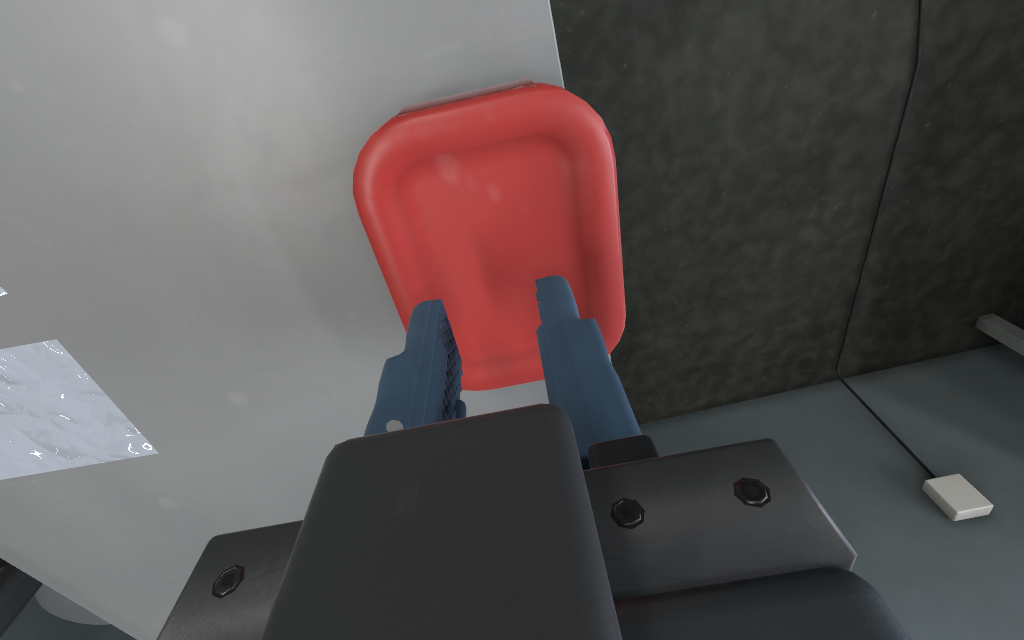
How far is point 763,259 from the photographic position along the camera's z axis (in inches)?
46.19

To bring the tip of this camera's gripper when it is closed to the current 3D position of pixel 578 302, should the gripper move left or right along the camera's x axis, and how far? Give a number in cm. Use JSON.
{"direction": "right", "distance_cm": 3.5}

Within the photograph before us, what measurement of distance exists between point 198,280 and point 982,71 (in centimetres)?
146.8

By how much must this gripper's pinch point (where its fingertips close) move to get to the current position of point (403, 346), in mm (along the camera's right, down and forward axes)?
(-62, 16, 119)

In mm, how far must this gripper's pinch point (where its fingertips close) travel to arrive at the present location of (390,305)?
122

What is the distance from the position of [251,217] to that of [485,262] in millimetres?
131

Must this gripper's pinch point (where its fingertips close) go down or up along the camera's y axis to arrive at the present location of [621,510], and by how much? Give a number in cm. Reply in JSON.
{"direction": "down", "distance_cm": 2.7}

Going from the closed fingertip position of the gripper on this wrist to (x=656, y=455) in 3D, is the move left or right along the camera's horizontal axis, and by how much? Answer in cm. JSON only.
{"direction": "right", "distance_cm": 3.2}

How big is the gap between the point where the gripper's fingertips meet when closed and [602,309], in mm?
62

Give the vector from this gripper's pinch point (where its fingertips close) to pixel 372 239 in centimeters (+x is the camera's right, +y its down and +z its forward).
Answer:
(-4.9, -3.2, 1.7)

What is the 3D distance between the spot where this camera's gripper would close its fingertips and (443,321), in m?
0.02

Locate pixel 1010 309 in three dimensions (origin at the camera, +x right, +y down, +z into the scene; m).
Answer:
(1.465, -0.031, 1.316)

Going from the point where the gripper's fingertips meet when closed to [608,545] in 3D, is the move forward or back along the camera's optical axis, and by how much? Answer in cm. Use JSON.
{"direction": "back", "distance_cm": 9.7}

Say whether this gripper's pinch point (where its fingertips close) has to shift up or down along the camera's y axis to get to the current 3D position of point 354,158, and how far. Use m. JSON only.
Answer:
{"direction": "up", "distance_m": 0.078}

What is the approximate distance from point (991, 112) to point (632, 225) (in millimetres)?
820

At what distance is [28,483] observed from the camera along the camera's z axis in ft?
1.06

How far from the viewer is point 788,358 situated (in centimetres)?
136.6

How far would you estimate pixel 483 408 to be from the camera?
0.31 m

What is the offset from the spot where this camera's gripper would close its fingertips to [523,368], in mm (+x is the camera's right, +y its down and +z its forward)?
(11, 23, 58)

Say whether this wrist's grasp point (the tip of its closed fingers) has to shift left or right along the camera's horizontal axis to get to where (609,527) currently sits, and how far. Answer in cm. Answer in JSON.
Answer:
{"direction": "right", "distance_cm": 1.9}
